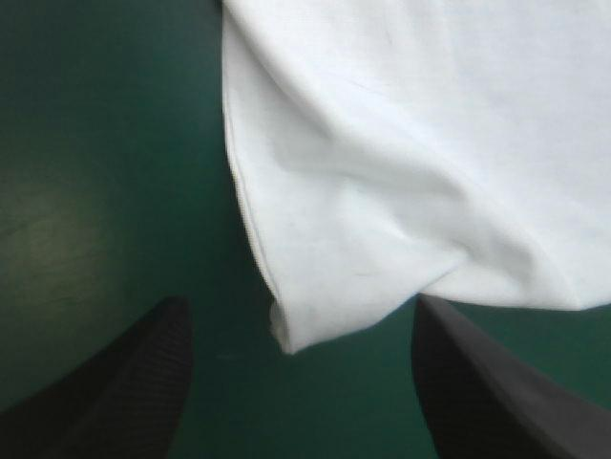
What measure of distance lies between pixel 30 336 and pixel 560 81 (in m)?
0.25

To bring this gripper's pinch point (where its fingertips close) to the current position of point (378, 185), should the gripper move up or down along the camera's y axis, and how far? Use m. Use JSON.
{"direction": "up", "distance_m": 0.040}

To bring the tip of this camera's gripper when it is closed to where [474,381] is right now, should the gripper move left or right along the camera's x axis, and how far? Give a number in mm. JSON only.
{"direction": "right", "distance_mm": 29}

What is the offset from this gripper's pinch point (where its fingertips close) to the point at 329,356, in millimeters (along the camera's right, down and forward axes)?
(11, 36, 92)

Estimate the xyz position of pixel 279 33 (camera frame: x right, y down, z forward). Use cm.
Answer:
(-0.9, -6.8, 18.8)

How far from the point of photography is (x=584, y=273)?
0.713ft

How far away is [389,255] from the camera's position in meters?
0.20

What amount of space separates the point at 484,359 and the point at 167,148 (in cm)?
14.7

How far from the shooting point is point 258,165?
0.20m

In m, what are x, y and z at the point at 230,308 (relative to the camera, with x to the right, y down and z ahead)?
(-0.031, 0.044, 0.204)

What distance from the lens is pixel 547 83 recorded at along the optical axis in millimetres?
204

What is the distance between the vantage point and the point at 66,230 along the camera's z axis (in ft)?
0.64

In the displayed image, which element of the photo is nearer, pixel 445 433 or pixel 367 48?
pixel 445 433

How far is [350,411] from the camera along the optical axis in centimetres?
21.7

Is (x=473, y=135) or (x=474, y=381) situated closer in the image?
(x=474, y=381)

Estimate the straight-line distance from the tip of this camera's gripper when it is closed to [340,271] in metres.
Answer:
0.08

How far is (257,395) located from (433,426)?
12.2cm

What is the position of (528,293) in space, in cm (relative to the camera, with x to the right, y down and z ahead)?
(10.2, 3.9, 21.4)

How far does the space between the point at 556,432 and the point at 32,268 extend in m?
0.19

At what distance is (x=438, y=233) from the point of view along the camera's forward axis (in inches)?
8.13

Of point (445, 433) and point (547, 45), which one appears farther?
point (547, 45)

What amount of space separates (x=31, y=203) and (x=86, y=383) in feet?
0.45

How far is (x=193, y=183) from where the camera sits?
196 millimetres

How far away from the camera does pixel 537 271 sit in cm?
21.2

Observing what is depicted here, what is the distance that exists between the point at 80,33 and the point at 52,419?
0.16 meters
